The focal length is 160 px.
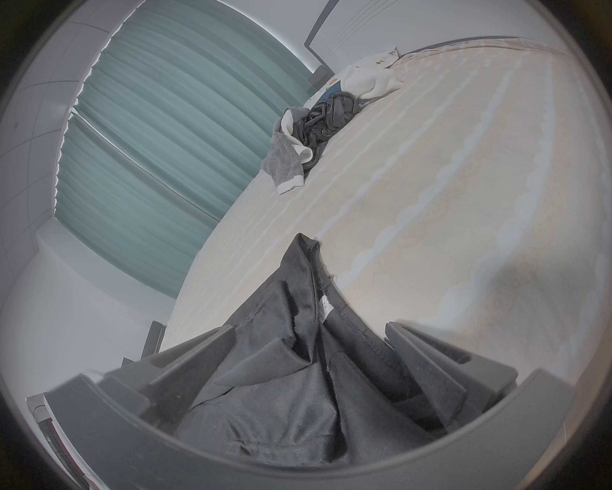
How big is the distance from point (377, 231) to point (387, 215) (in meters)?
0.018

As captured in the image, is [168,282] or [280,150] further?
[168,282]

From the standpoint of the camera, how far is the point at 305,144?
37.7cm

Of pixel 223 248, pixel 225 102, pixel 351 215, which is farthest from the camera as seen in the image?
pixel 225 102

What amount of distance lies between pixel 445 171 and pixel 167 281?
9.223ft

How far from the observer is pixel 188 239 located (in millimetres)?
1692

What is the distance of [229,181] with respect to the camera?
1.491m

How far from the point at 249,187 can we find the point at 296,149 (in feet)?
2.772

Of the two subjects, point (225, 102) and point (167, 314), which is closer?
point (225, 102)

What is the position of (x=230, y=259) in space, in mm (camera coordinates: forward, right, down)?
(439, -210, 40)

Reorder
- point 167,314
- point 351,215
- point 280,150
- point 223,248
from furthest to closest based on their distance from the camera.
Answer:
point 167,314 → point 223,248 → point 280,150 → point 351,215

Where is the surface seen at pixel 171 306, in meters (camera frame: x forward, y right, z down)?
(1.988, -2.023, 0.920)

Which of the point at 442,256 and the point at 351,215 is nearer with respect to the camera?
the point at 442,256

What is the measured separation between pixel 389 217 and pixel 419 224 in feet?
0.100

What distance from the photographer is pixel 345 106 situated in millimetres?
357

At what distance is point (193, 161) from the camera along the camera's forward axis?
127.9 cm

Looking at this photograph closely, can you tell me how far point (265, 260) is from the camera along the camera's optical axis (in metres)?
0.277

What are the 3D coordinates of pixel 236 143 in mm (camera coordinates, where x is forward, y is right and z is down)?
(1307, -636, -931)

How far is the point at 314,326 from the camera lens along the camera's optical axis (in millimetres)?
127

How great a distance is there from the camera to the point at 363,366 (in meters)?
0.086

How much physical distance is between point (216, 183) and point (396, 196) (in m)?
1.729

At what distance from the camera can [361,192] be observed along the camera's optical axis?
7.53 inches

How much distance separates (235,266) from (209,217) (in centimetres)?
156.6
